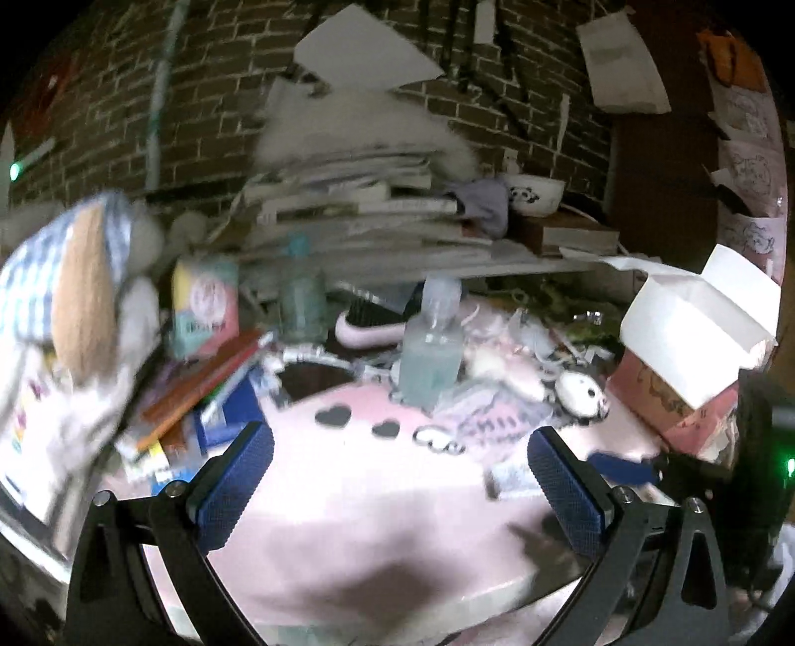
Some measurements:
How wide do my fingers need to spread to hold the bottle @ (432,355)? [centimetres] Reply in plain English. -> Probably around 4.5 cm.
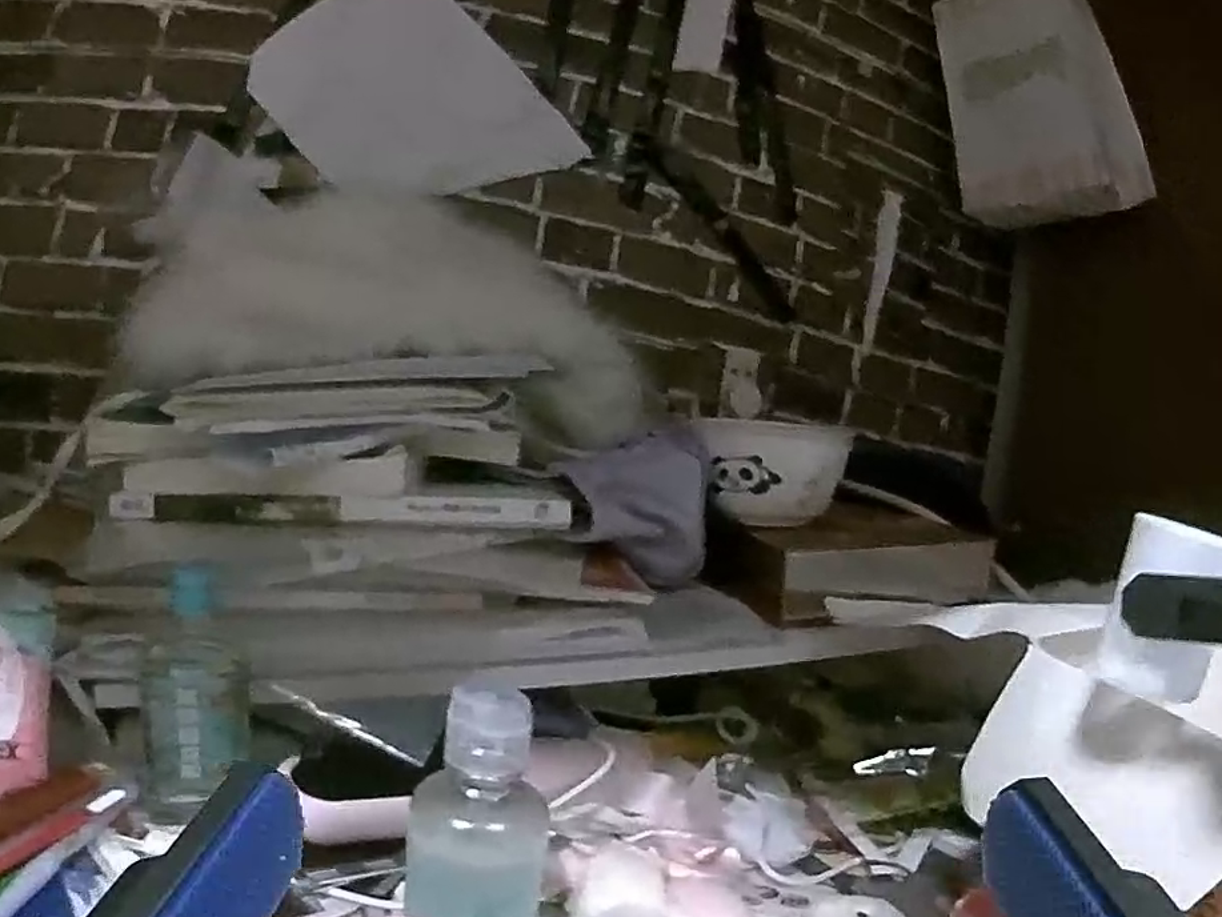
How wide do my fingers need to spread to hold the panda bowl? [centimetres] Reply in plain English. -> Probably around 8.3 cm.
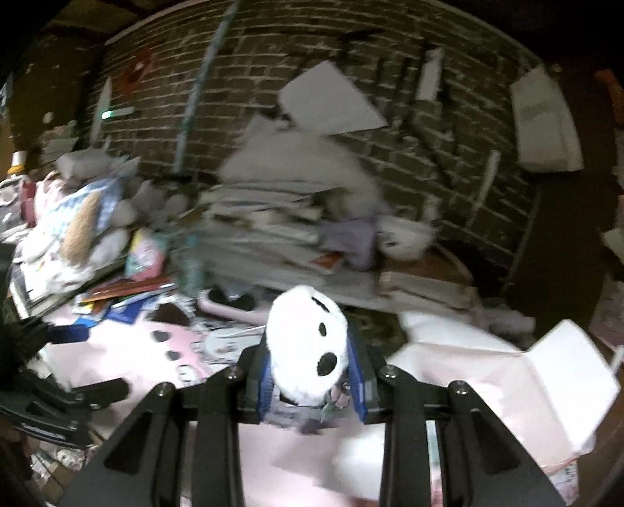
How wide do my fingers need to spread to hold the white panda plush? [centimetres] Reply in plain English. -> Probably around 3.3 cm.
